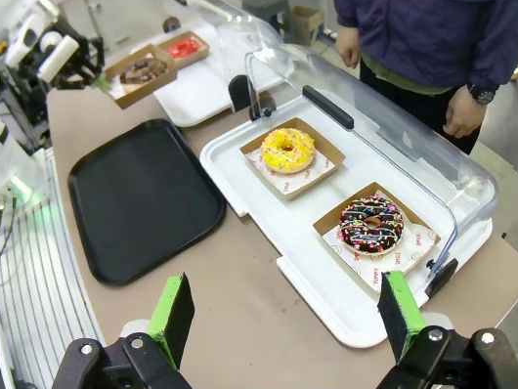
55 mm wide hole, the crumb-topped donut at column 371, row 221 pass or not No
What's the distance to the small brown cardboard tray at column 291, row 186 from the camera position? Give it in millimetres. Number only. 585
